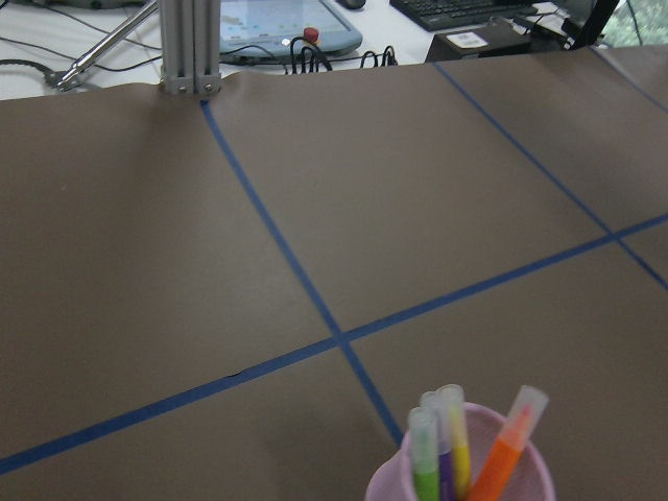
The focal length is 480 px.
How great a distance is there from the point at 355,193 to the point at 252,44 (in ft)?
1.519

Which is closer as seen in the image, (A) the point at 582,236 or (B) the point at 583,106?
(A) the point at 582,236

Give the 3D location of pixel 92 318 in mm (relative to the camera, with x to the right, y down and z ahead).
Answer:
(-194, 53, 388)

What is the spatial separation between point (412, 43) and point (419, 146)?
0.532 m

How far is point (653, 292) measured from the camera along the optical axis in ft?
1.789

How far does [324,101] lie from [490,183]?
0.243 meters

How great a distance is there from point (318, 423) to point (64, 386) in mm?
189

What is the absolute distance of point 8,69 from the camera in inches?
28.32

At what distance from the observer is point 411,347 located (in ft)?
1.421

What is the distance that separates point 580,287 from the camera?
20.71 inches

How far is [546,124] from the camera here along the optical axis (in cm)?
73.7

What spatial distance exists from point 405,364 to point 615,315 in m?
0.253

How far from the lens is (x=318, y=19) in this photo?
97.0cm

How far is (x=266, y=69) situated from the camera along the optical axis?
0.859m

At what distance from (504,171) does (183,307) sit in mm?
443

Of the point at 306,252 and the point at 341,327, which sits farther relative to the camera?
the point at 306,252

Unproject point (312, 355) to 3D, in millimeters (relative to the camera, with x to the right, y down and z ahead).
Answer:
(-18, 87, 408)

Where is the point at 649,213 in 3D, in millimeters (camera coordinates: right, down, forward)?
(420, -52, 642)

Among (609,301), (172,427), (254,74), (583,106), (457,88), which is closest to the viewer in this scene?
(172,427)

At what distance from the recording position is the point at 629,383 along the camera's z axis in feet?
1.501

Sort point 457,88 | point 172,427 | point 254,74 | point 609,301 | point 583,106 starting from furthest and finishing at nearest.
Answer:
1. point 583,106
2. point 457,88
3. point 254,74
4. point 609,301
5. point 172,427

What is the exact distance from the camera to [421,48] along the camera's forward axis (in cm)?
104.3
